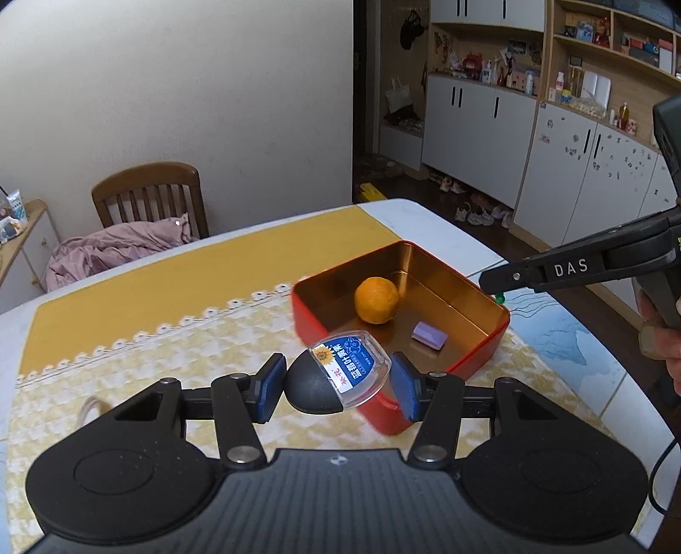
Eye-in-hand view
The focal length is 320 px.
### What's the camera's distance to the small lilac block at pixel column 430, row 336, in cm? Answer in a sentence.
The camera sees the small lilac block at pixel column 430, row 336 at a depth of 34.3 centimetres.

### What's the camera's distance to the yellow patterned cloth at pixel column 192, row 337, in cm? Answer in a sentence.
The camera sees the yellow patterned cloth at pixel column 192, row 337 at a depth of 36.6 centimetres.

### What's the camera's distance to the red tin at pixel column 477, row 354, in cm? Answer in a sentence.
The camera sees the red tin at pixel column 477, row 354 at a depth of 28.5 centimetres.

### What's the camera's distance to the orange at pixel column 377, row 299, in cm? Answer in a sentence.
The camera sees the orange at pixel column 377, row 299 at a depth of 34.7 centimetres.

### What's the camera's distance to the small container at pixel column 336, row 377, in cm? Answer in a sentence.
The camera sees the small container at pixel column 336, row 377 at a depth of 14.1 centimetres.

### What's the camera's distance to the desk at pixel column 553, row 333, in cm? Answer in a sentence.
The camera sees the desk at pixel column 553, row 333 at a depth of 36.8 centimetres.

